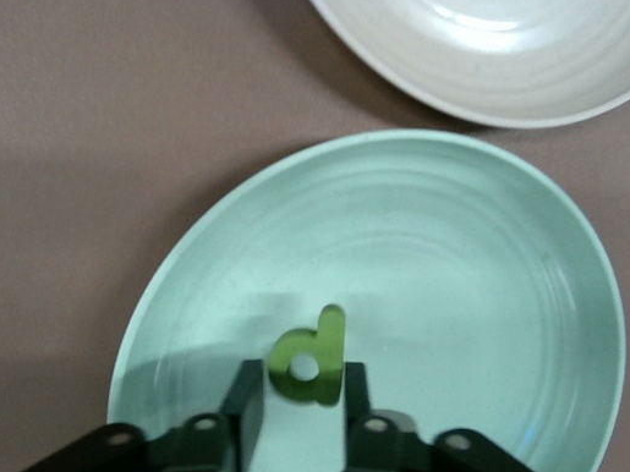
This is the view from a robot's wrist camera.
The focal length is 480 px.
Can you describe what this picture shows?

A black gripper has a green letter-shaped piece between its fingers above a pale green plate, with part of an off-white plate nearby on a brown surface.

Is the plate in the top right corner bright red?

No, it's off-white.

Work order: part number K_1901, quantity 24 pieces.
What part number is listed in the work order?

K_1901

Farther one, the plate at <489, 294> or the surface at <272, 363>?

The plate at <489, 294> is further away.

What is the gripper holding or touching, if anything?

A green letter d

